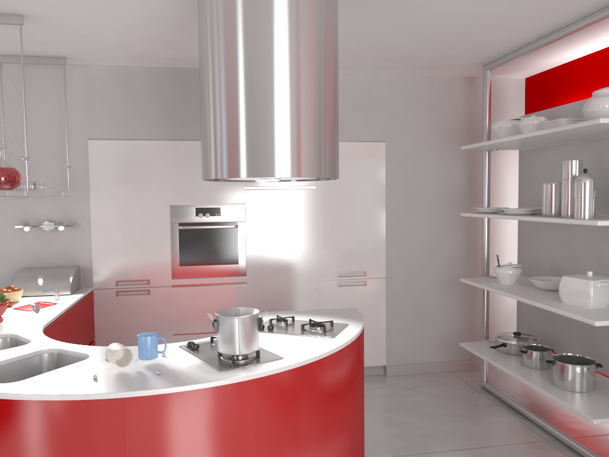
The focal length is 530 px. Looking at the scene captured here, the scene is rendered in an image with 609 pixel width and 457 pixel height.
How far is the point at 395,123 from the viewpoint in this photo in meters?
4.50

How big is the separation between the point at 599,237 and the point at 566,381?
98 cm

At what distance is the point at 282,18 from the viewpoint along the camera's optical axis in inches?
84.7

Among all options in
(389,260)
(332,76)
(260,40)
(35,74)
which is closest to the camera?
(260,40)

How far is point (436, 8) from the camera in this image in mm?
2908

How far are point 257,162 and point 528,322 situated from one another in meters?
3.03

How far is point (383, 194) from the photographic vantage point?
4518 mm

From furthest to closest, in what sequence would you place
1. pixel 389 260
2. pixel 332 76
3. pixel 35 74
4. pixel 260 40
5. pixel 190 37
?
pixel 389 260, pixel 35 74, pixel 190 37, pixel 332 76, pixel 260 40

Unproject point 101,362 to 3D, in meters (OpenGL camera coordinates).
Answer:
(-0.86, -0.57, -2.23)

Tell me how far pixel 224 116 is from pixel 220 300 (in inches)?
93.7

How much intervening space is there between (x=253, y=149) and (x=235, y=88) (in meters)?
0.27

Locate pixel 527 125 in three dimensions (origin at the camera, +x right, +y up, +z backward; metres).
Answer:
(1.47, 0.68, -3.47)

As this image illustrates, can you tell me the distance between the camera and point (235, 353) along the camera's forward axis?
2172 millimetres

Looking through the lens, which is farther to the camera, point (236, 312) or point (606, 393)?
point (606, 393)

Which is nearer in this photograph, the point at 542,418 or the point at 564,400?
the point at 564,400

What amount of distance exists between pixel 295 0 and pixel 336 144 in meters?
0.63

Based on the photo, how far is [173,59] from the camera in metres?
3.93

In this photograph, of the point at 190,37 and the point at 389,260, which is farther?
the point at 389,260

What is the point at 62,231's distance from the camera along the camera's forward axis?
4072 mm

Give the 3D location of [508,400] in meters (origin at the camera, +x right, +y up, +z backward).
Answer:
(1.51, -1.27, -3.91)

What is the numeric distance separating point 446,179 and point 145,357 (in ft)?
10.6

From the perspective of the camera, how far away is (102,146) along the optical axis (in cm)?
409

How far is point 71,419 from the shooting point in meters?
1.87
